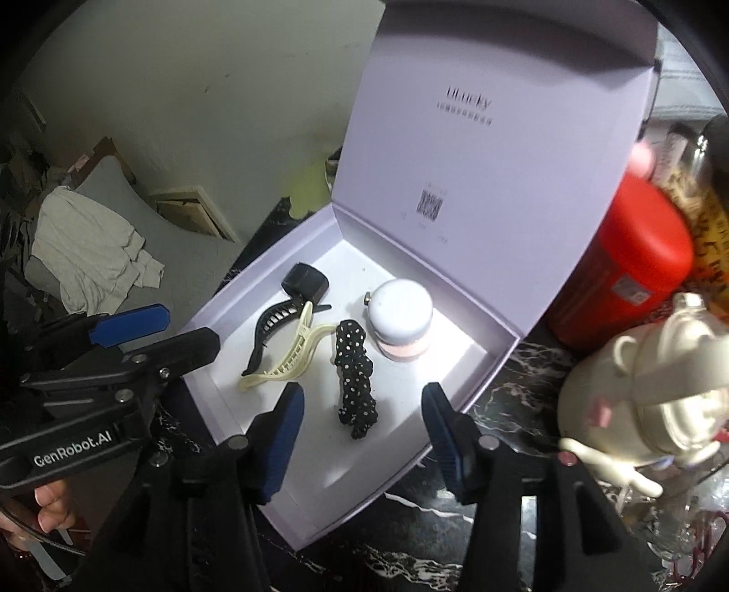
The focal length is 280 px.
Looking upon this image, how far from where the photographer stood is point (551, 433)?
0.634 feet

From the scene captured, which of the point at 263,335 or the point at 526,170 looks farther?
the point at 263,335

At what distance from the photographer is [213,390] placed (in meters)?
0.25

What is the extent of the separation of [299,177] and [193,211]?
56.2 centimetres

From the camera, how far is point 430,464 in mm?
205

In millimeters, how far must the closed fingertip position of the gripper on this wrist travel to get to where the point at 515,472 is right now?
80

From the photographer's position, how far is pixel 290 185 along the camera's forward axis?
15.78 inches

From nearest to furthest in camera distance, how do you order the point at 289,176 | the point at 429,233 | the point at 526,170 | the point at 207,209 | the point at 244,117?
the point at 526,170
the point at 429,233
the point at 244,117
the point at 289,176
the point at 207,209

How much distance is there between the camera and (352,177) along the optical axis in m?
0.24

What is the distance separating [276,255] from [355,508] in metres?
0.24

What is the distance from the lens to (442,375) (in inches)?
9.25

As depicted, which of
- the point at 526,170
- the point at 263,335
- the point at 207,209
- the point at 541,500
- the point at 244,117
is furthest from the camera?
the point at 207,209

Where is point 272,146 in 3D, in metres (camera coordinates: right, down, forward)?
(-0.176, -0.327, 0.456)

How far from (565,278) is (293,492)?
271 mm

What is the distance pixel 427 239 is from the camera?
213 mm

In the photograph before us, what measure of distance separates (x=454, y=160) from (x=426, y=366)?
17.1 cm

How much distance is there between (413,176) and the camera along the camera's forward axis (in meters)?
0.20

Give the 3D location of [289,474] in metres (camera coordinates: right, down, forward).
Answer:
(-0.066, 0.144, 0.216)

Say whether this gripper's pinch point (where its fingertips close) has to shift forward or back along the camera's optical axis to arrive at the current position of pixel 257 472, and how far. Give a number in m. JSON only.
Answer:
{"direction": "back", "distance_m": 0.062}

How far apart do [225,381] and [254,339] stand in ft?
0.18

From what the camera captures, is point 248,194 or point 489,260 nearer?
point 489,260

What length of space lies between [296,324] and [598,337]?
0.29 metres

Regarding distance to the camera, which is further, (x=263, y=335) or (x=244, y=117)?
(x=244, y=117)

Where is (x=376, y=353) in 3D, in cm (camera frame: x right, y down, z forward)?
(1.2, 3.6, 25.5)

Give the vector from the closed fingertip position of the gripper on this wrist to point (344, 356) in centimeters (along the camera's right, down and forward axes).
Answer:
(-1.6, -0.1, 10.4)

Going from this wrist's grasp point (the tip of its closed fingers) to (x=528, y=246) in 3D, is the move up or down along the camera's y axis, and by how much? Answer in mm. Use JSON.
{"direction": "up", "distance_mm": 81}

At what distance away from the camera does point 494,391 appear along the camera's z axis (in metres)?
0.22
